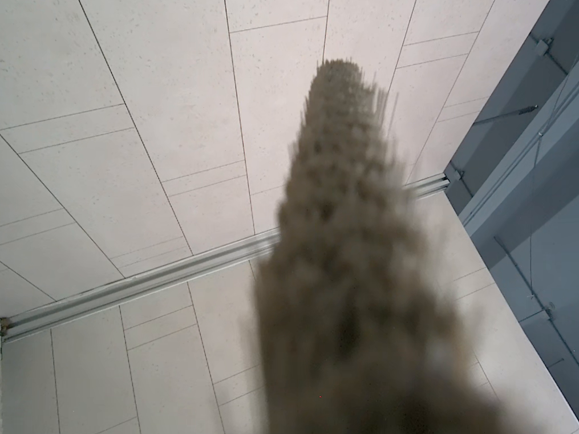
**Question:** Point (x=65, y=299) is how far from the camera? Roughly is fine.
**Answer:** 78 cm

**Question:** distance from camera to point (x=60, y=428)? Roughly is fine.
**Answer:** 72 cm

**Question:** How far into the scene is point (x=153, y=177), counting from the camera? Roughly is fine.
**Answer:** 60 cm

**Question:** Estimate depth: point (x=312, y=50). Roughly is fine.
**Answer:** 50 cm

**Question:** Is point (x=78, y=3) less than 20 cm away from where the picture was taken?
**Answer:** Nope

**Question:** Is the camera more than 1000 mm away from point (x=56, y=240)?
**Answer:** Nope

